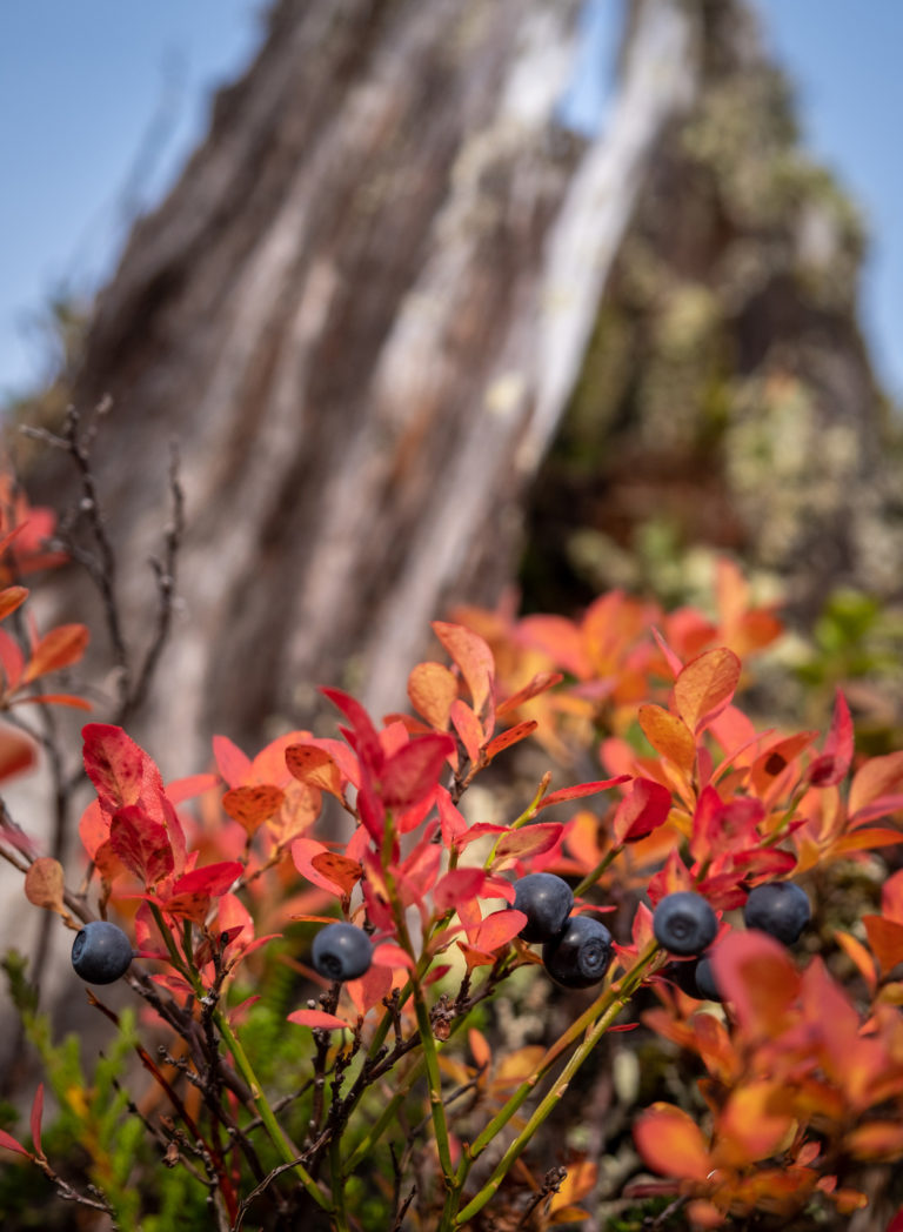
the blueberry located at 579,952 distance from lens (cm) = 12.1
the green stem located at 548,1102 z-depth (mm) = 113
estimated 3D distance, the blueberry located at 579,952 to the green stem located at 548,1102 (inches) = 0.7
